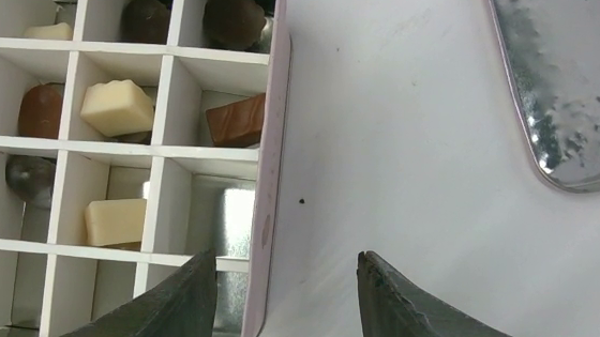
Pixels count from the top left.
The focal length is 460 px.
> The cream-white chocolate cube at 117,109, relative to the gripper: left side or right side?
The cream-white chocolate cube at 117,109? left.
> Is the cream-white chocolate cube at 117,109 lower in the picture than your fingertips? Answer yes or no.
No.
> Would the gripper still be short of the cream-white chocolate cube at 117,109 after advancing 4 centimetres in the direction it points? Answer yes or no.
Yes.
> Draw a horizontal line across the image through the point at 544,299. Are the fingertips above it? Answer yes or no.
Yes.
